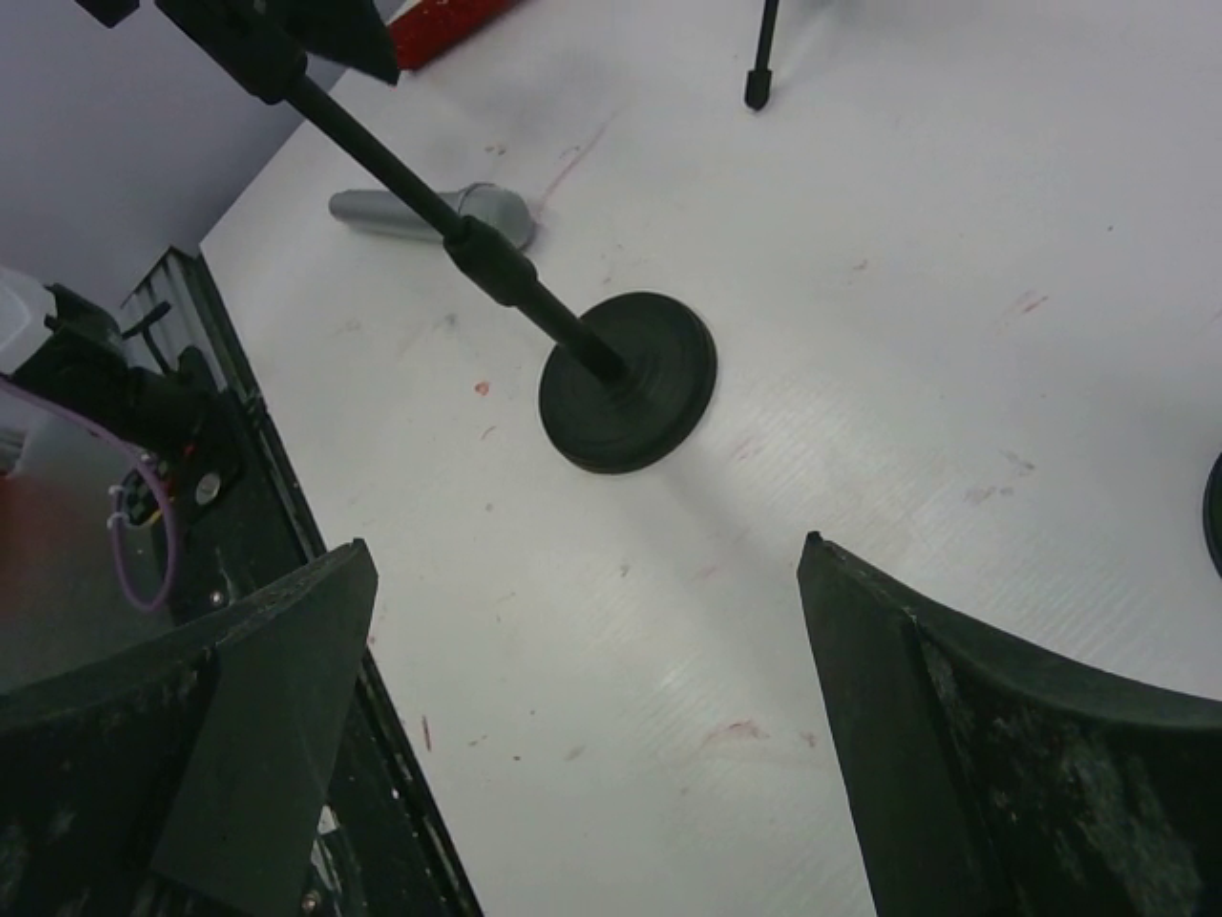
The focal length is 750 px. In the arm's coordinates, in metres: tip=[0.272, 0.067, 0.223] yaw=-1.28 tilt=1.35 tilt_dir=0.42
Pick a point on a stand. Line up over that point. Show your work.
Stand: pixel (631, 373)
Where the gripper would land: (843, 696)
Offset right in the picture ~ -0.088 m
Offset up in the picture ~ 0.178 m
Picture right, in the arm's axes = (cos(yaw), sin(yaw)) = (cos(-1.28), sin(-1.28)) = (0.287, -0.958)
Picture up, in the arm's axes = (-sin(yaw), cos(yaw)) = (0.958, 0.287)
Move = offset right * picture right + offset up * picture up = -0.088 * (0.287, -0.958) + 0.178 * (0.958, 0.287) = (0.145, 0.135) m
Goal = tip + move = (0.272, 0.067) + (0.145, 0.135) = (0.417, 0.202) m
Distance to move = sqrt(0.145**2 + 0.135**2) = 0.198 m
Already lined up (within 0.02 m)? 0.198 >= 0.02, so no
